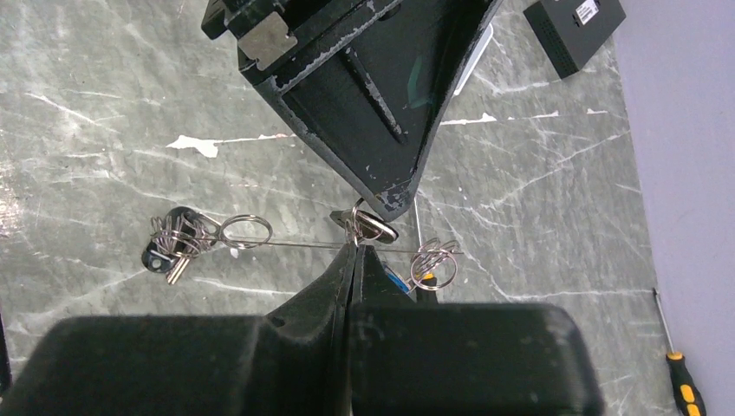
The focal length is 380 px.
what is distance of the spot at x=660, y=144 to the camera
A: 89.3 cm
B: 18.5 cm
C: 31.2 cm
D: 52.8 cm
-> D
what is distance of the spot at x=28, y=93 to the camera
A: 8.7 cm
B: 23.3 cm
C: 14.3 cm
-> B
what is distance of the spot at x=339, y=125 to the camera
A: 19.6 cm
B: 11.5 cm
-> B
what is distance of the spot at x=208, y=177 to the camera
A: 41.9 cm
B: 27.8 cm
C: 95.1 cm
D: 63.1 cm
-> B
